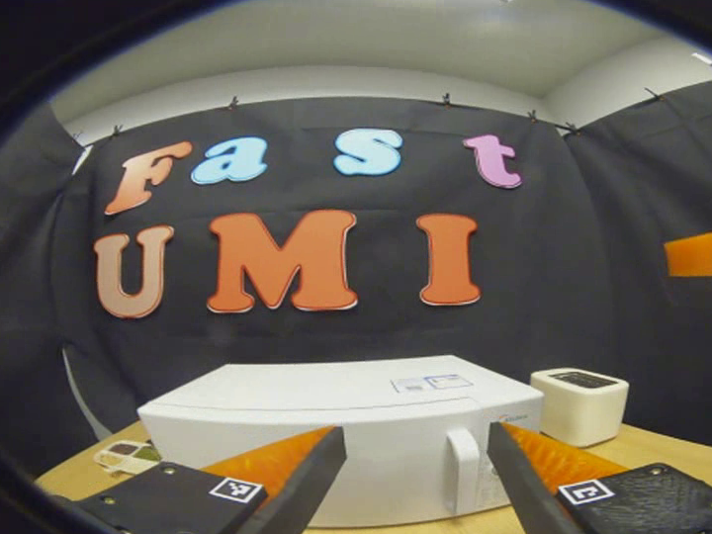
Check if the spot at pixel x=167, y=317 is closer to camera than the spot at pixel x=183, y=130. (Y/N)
Y

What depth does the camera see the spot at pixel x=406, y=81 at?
1.160 m

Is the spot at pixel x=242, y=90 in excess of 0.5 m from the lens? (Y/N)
Y

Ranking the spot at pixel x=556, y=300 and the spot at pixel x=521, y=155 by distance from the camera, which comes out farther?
The spot at pixel x=521, y=155

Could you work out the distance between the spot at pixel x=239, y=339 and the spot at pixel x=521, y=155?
1.044 m

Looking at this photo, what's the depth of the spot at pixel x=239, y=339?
0.731 m

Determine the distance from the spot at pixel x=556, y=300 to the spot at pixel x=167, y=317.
1.030 m

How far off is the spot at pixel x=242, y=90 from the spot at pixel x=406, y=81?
0.688 m

